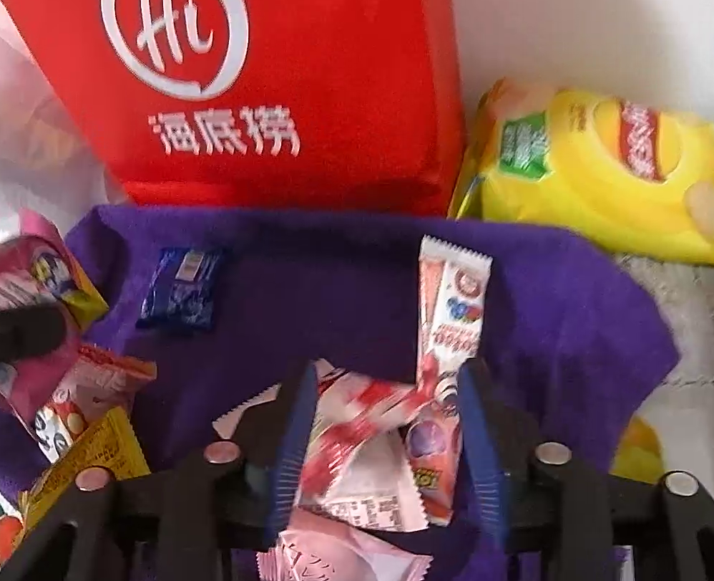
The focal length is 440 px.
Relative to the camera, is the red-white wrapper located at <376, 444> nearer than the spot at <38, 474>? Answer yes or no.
yes
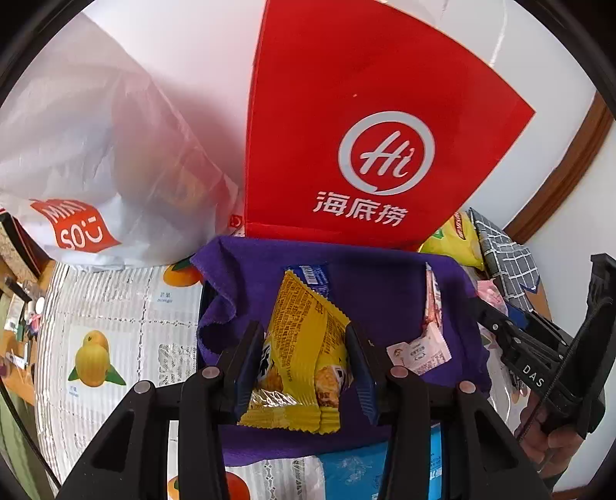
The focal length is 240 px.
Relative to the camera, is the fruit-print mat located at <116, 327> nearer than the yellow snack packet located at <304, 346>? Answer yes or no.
no
